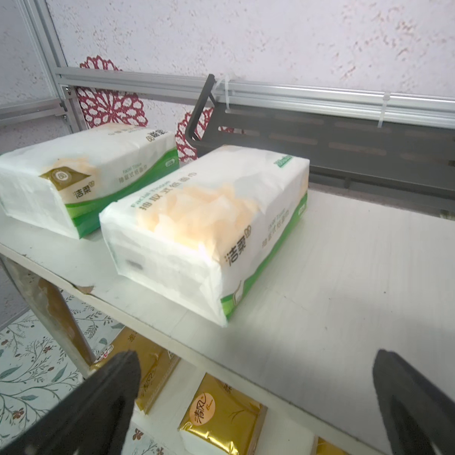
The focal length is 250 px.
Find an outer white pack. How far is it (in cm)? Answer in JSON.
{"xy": [194, 234], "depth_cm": 12.7}
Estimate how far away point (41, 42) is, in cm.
53.5
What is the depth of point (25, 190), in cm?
19.7
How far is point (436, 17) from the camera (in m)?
0.304
